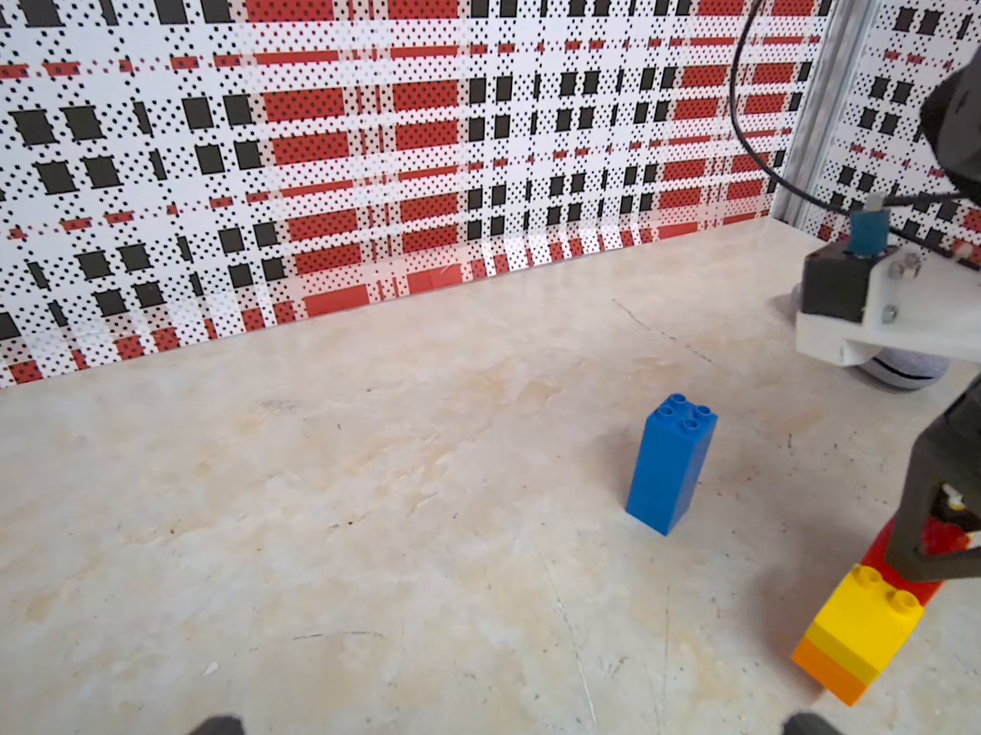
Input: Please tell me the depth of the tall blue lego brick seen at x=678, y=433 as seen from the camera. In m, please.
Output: 0.321 meters
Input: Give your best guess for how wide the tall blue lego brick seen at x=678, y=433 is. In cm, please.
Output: 3.7 centimeters
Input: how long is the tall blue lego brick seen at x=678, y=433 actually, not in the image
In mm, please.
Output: 81 millimeters
